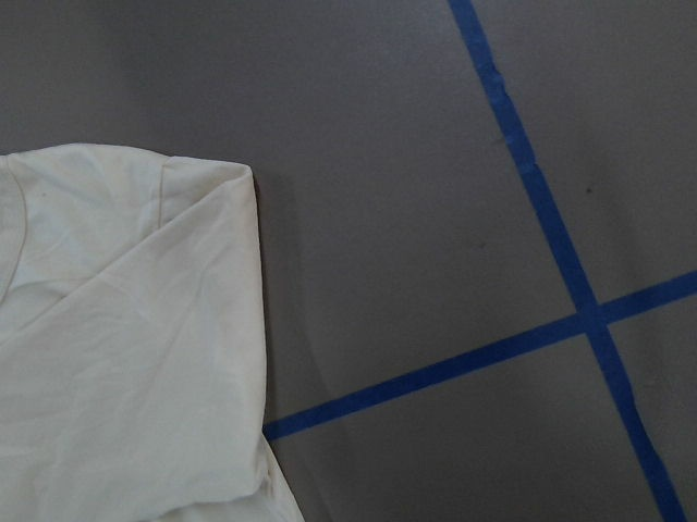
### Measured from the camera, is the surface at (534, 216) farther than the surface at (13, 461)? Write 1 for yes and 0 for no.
0

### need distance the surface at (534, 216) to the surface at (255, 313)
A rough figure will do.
0.15 m.

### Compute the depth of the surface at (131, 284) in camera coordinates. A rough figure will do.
0.29 m.

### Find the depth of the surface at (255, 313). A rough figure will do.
0.26 m.

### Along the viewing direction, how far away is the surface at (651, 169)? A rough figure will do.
0.23 m.

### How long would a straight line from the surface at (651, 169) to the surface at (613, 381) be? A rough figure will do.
0.10 m.

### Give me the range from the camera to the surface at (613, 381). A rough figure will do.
0.24 m.

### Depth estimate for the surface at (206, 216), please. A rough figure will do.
0.27 m.

